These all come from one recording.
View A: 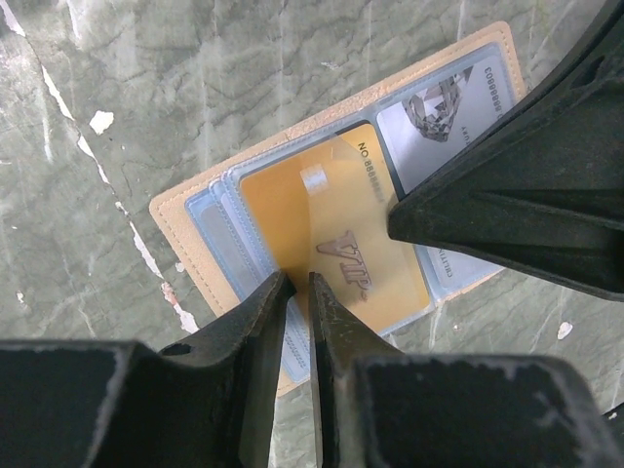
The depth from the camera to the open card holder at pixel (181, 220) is 14.8 centimeters.
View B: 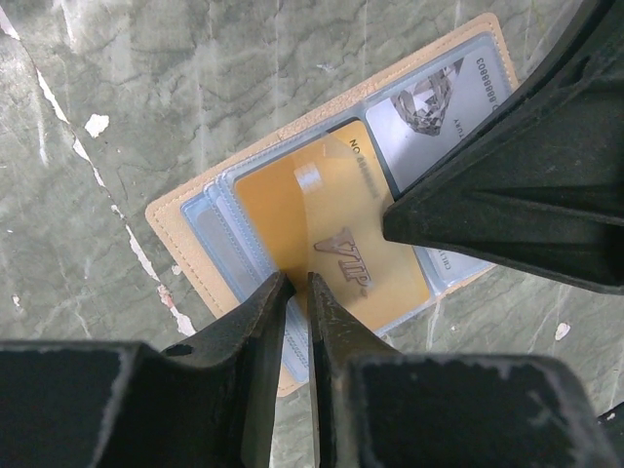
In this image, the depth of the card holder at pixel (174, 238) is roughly 14.9 centimeters.
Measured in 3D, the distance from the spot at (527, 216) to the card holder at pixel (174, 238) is 12.8 centimeters.
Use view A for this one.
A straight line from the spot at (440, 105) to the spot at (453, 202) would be 5.0 centimeters long.
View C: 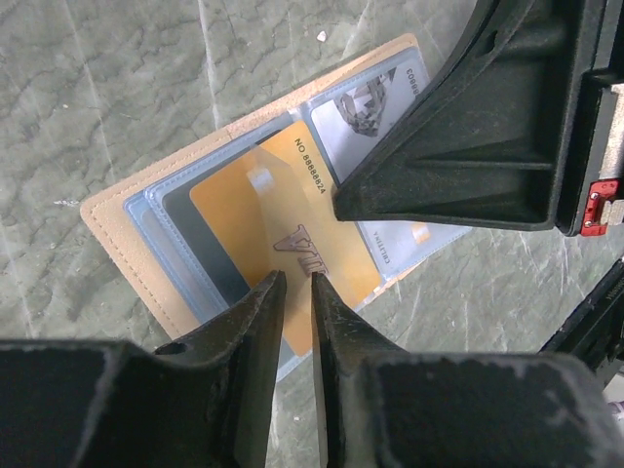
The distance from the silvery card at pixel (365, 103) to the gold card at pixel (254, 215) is 7.3 centimeters.
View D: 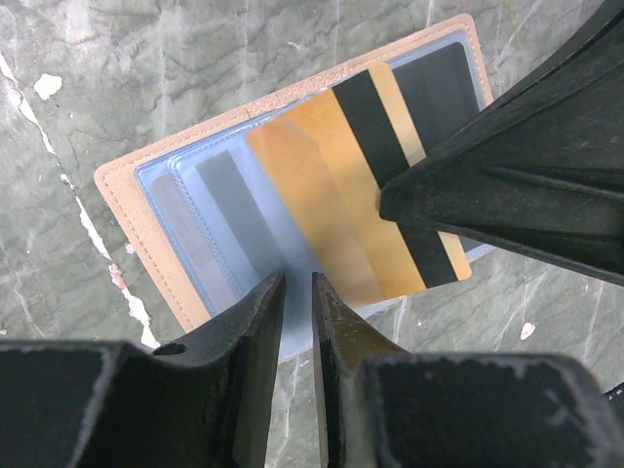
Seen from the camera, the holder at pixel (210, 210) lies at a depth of 14.7 centimeters.
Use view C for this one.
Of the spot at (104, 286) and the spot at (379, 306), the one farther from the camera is the spot at (379, 306).
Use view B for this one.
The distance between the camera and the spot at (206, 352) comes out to 7.7 centimeters.
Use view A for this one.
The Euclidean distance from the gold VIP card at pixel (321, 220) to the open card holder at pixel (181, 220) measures 5.6 centimeters.
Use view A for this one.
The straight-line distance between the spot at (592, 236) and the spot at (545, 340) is 11.0 centimeters.
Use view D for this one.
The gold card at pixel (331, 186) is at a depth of 14.0 centimeters.
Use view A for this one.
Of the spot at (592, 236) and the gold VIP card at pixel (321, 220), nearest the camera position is the spot at (592, 236).
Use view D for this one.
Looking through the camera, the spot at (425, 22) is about 15.4 centimeters away.
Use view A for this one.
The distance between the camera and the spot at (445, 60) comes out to 15.6 centimeters.
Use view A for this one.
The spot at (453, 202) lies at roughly 13.5 centimeters from the camera.
